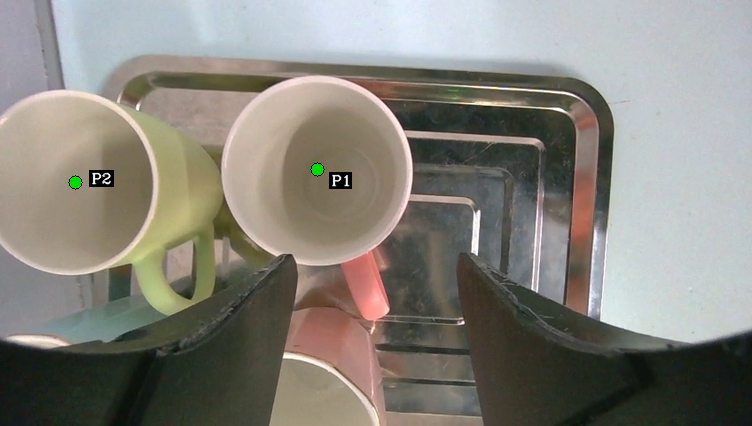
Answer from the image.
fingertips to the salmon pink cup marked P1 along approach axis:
0.114 meters
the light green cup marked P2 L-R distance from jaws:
left 0.167 meters
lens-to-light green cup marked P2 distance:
0.210 meters
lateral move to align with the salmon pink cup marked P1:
left 0.041 meters
